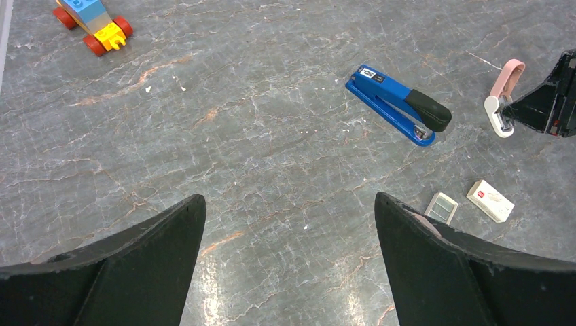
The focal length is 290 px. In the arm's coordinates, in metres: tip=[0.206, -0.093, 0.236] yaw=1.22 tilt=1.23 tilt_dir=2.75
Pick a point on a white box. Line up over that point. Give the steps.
White box: pixel (485, 196)
Spot straight below the gripper: (270, 241)
Gap right in the image ≈ 0.291 m
Gap up in the image ≈ 0.057 m
Image right, in the arm's axes = (cos(yaw), sin(yaw)) = (cos(1.22), sin(1.22)) = (0.344, 0.939)
Image up, in the arm's axes = (-sin(yaw), cos(yaw)) = (-0.939, 0.344)
Move = gap right × image right + gap up × image up = 0.291 × (0.344, 0.939) + 0.057 × (-0.939, 0.344) = (0.047, 0.293) m
New position = tip + move = (0.206, -0.093) + (0.047, 0.293) = (0.253, 0.200) m
Distance to move = √(0.047² + 0.293²) = 0.297 m
Lined up already (within 0.02 m)? 0.297 ≥ 0.02, so no
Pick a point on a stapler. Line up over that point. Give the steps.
Stapler: pixel (413, 112)
Spot straight below the gripper: (270, 241)
Gap right in the image ≈ 0.188 m
Gap up in the image ≈ 0.165 m
Image right, in the arm's axes = (cos(yaw), sin(yaw)) = (cos(1.22), sin(1.22)) = (0.344, 0.939)
Image up, in the arm's axes = (-sin(yaw), cos(yaw)) = (-0.939, 0.344)
Move = gap right × image right + gap up × image up = 0.188 × (0.344, 0.939) + 0.165 × (-0.939, 0.344) = (-0.090, 0.233) m
New position = tip + move = (0.206, -0.093) + (-0.090, 0.233) = (0.116, 0.140) m
Distance to move = √((-0.090)² + 0.233²) = 0.250 m
Lined up already (within 0.02 m)? 0.250 ≥ 0.02, so no
